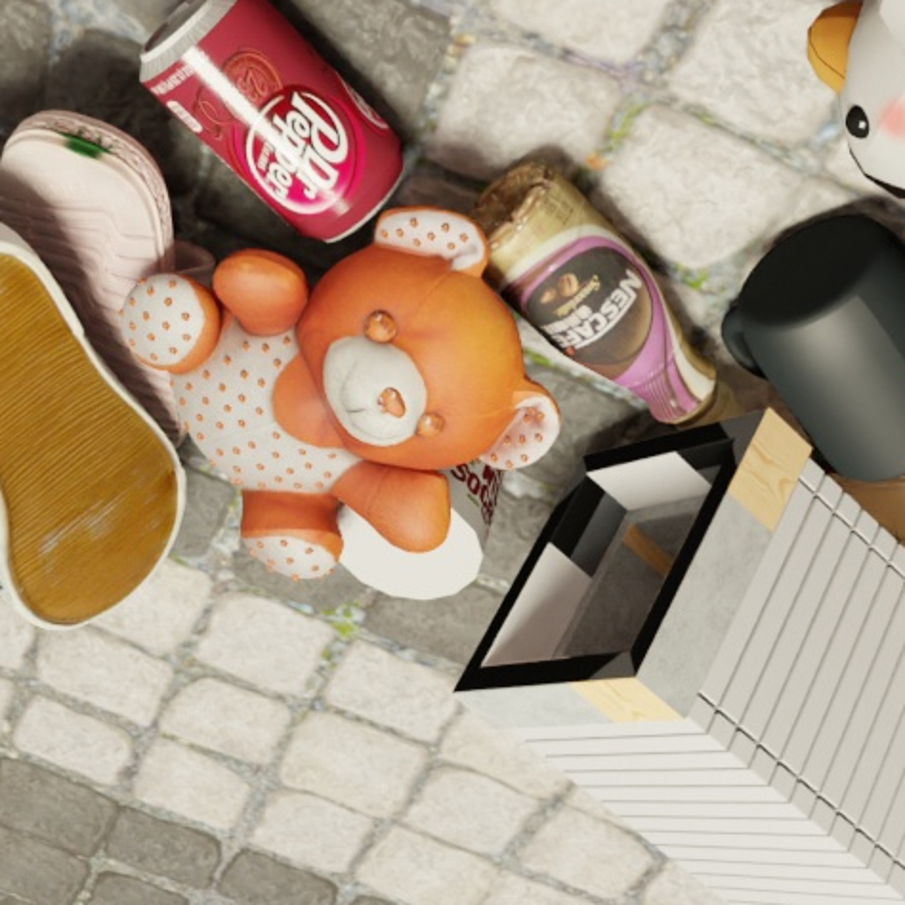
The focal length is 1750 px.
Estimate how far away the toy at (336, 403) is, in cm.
77.6
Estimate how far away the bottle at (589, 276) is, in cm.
81.8
